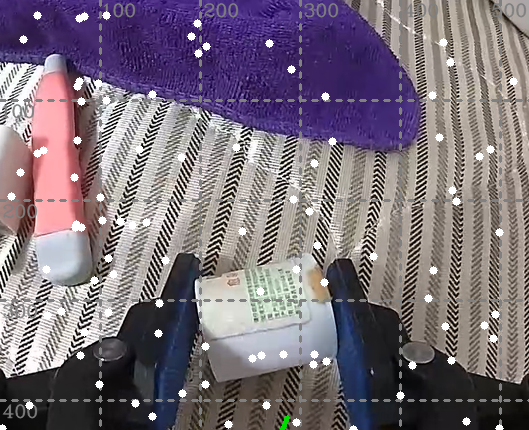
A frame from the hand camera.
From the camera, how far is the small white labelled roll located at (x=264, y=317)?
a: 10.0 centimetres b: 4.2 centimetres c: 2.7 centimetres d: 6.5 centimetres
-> a
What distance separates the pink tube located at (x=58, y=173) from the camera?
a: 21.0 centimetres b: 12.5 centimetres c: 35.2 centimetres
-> b
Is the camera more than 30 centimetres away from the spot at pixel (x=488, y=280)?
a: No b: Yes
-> a
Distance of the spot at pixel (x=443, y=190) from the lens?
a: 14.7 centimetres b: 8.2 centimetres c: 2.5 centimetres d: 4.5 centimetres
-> a
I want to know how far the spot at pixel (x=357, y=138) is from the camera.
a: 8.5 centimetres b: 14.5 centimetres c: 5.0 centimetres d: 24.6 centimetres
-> b
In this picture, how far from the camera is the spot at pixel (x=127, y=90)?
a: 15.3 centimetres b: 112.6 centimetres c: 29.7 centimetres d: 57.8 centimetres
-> a
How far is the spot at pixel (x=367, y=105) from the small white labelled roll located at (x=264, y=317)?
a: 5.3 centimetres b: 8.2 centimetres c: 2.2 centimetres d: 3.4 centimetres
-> b
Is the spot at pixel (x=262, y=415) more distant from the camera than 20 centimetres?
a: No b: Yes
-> a
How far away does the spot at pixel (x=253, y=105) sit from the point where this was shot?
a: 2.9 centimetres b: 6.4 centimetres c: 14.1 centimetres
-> c
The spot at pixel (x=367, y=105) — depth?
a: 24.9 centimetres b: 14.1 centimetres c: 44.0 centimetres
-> b
